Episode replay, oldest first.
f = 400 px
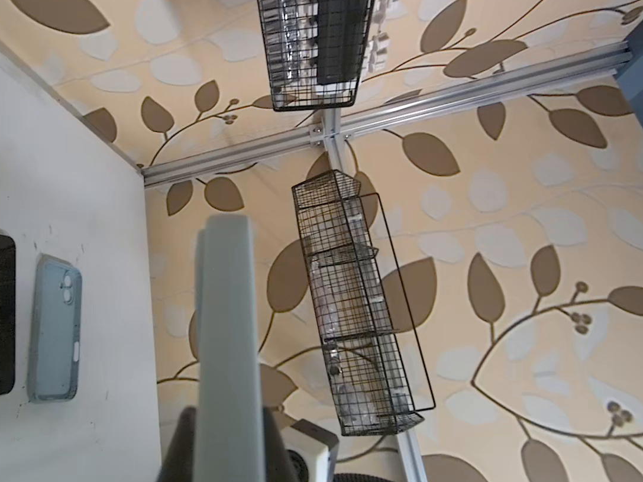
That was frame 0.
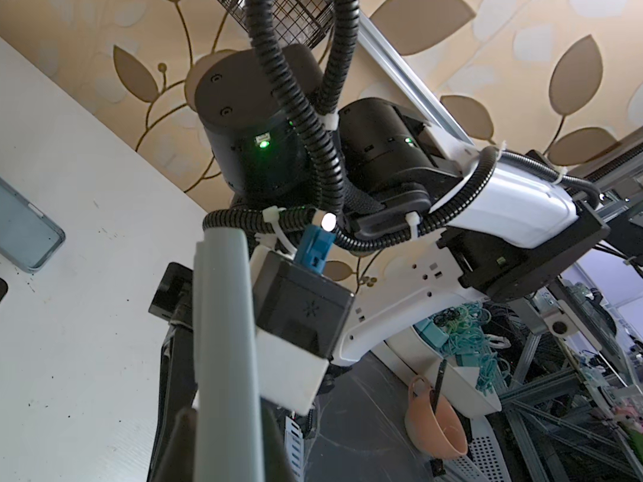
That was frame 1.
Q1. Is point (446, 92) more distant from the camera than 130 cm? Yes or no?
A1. No.

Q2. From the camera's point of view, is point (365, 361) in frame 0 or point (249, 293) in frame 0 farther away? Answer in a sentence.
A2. Point (365, 361) in frame 0 is deeper.

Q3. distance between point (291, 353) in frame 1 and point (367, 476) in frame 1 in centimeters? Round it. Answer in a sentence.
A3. I get 67 cm.

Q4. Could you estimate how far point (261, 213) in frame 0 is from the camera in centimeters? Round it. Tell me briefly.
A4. 82 cm, roughly.

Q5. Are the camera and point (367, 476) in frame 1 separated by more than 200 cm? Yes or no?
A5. No.

